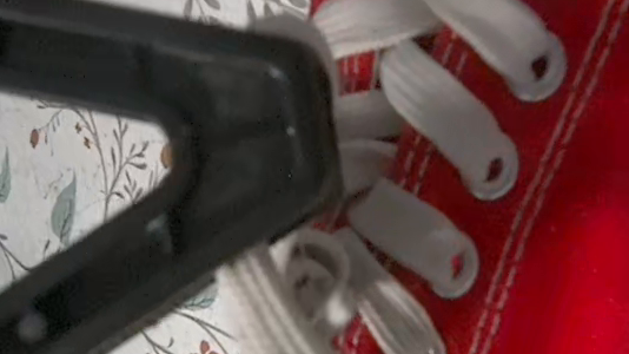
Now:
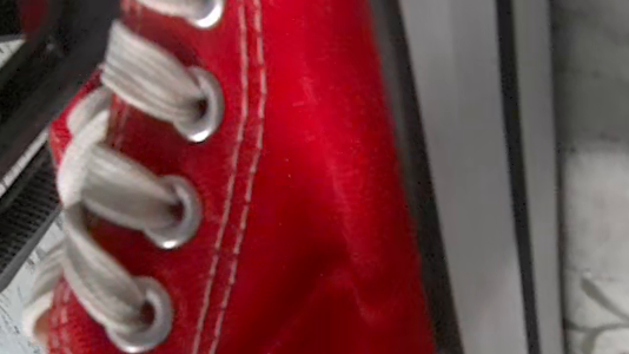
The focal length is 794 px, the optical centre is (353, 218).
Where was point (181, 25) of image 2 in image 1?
[507, 93]
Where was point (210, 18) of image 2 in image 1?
[537, 94]
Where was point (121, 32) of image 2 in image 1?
[441, 71]
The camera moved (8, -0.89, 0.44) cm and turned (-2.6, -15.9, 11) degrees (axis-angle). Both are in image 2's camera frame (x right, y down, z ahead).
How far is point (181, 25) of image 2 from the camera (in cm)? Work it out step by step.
Same point in image 1: (507, 93)
Lens distortion: small, but non-square pixels can throw off triangulation
Depth by eye ≈ 11.5 cm
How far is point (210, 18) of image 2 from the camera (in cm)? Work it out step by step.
Same point in image 1: (537, 94)
Lens distortion: small, but non-square pixels can throw off triangulation
Depth by eye ≈ 11.0 cm
